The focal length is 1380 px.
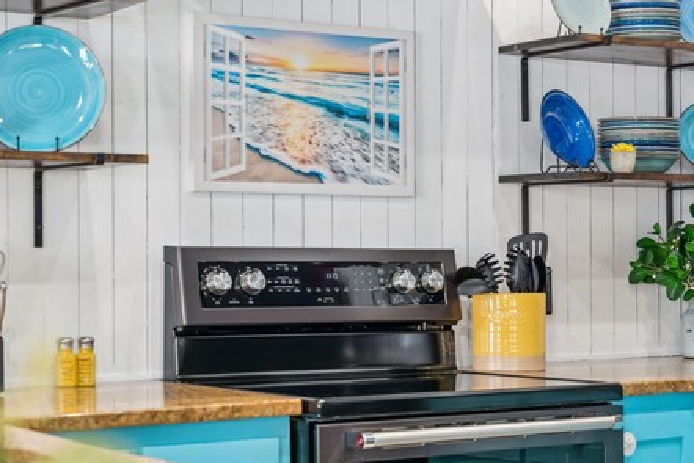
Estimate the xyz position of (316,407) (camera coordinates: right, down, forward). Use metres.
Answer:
(-0.06, 0.35, 2.77)

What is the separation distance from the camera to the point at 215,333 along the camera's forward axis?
328cm

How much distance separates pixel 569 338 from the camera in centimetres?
396

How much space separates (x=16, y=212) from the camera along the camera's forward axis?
310cm

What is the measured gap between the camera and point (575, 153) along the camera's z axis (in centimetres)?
383

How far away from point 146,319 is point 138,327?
3cm

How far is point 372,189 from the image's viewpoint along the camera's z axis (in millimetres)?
3590

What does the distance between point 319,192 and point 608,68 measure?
3.53 feet

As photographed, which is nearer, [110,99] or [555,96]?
[110,99]

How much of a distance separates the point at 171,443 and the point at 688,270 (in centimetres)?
185

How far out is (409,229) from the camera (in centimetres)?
368

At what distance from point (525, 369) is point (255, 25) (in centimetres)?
110

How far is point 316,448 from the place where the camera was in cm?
276

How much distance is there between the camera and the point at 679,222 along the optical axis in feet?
13.3

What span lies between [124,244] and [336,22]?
0.83 m

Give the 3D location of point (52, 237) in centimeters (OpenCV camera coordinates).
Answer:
(-68, 1, 315)

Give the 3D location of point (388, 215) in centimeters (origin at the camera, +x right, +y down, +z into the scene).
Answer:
(11, -4, 364)

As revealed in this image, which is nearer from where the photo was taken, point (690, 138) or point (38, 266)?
point (38, 266)

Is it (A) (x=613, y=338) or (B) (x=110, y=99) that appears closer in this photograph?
(B) (x=110, y=99)

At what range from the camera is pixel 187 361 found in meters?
3.23

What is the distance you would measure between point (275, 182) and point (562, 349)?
1046mm
